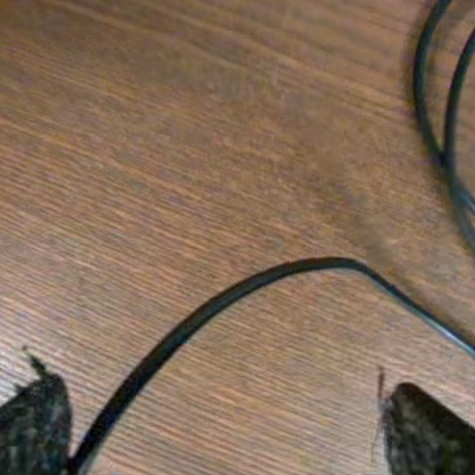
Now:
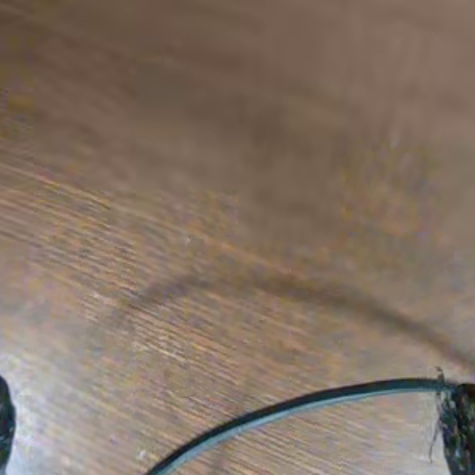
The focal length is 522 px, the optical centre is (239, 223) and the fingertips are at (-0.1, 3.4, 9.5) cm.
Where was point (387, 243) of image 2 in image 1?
[268, 168]
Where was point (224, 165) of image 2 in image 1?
[133, 101]
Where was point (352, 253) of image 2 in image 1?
[237, 176]
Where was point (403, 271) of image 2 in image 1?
[281, 191]
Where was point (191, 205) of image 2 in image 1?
[104, 135]
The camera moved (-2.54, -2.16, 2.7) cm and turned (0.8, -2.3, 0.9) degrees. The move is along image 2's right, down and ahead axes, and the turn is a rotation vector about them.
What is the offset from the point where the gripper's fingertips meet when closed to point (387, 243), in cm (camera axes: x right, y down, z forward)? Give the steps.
In image 1: (268, 168)
Lens distortion: small
Corrected for the turn = (268, 168) rotated by (-0.8, 2.3, -0.9) degrees = (288, 175)
Disparity in x = 288 - 387 = -99 px
Pixels from centre = 288 - 239 = 49 px
Depth = (focal length × move right - pixels from centre × move ahead) / disparity = (522 × (-2.54) - 49 × 2.7) / (-99) = (-1325.88 - 132.3) / (-99) = -1458.18 / (-99) = 14.7 cm
Right of the camera = (x - centre x) × depth / focal length = (387 - 239) × 14.7 / 522 = 4.2 cm
Down from the camera = (y - centre y) × depth / focal length = (243 - 223) × 14.7 / 522 = 0.6 cm
From the fingertips = (right, down, depth) - fingertips = (4.2, 0.6, 14.7) - (-0.1, 3.4, 9.5) = (4.3, -2.8, 5.2) cm
Between the fingers? no
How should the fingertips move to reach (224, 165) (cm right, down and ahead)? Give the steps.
In image 1: (133, 101)
Lens distortion: small
Corrected for the turn = (133, 101) rotated by (-0.8, 2.3, -0.9) degrees = (153, 111)
Disparity in x = 153 - 224 = -71 px
Pixels from centre = 153 - 239 = -86 px
Depth = (focal length × move right - pixels from centre × move ahead) / disparity = (522 × (-2.54) - (-86) × 2.7) / (-71) = (-1325.88 - (-232.2)) / (-71) = -1093.68 / (-71) = 15.4 cm
Right of the camera = (x - centre x) × depth / focal length = (224 - 239) × 15.4 / 522 = -0.4 cm
Down from the camera = (y - centre y) × depth / focal length = (165 - 223) × 15.4 / 522 = -1.7 cm
From the fingertips = (right, down, depth) - fingertips = (-0.4, -1.7, 15.4) - (-0.1, 3.4, 9.5) = (-0.3, -5.1, 5.9) cm
Between the fingers? no
